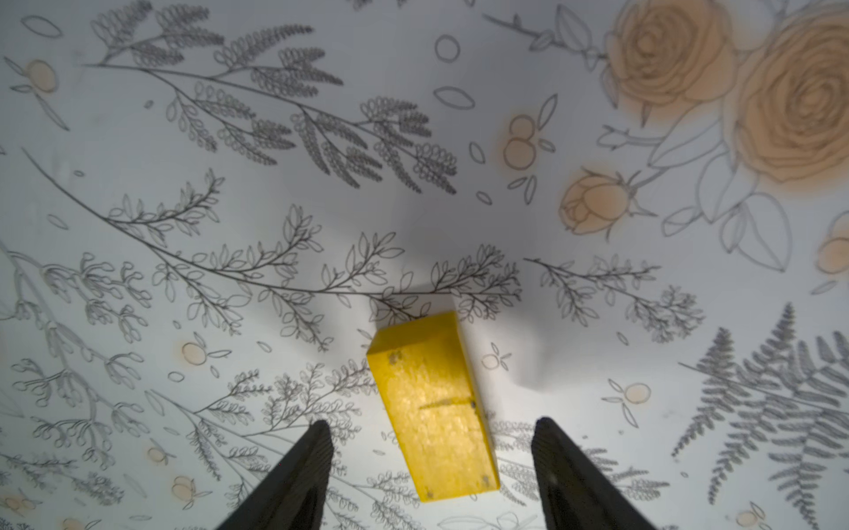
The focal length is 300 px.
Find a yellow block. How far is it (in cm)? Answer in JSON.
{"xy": [426, 390], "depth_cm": 9.2}
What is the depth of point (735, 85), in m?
0.077
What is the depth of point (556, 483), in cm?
8.0
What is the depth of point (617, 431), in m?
0.108
